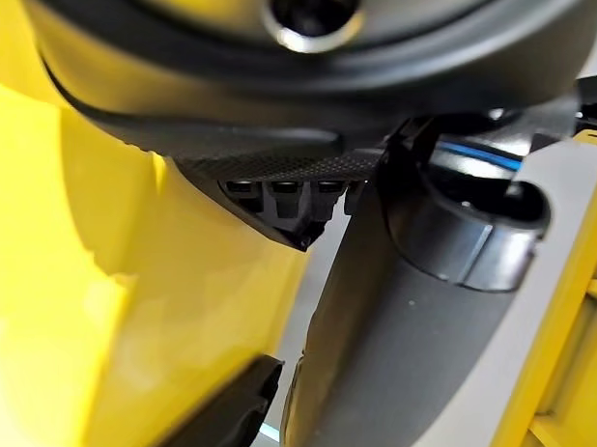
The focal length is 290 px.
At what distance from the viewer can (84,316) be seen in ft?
0.366

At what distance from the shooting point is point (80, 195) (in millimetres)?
101

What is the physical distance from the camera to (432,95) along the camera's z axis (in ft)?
0.148

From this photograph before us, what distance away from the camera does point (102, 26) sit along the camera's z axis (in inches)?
1.70

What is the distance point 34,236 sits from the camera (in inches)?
3.99

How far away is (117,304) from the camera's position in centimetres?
11.4

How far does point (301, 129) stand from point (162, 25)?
2.5cm

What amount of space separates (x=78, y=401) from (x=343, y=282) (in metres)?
0.129

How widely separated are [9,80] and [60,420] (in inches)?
5.00

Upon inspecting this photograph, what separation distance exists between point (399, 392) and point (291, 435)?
0.150 ft

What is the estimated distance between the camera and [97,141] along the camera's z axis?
0.098 meters

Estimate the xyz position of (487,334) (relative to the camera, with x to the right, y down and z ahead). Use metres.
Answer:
(0.036, 0.021, 0.054)

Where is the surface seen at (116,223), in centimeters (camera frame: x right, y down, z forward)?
(-6.4, 0.0, 10.5)

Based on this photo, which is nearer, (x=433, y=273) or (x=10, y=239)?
(x=433, y=273)

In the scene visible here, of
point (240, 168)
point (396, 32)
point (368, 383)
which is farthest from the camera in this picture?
point (240, 168)

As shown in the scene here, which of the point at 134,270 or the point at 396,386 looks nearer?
the point at 396,386

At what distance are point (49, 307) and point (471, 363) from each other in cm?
13.6

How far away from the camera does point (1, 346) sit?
4.23 inches

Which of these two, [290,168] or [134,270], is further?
[134,270]

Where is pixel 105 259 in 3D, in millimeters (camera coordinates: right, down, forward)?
(-70, 13, 108)

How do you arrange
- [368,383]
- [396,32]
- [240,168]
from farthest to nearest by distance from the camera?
[240,168] → [368,383] → [396,32]

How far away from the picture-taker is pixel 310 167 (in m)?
0.082
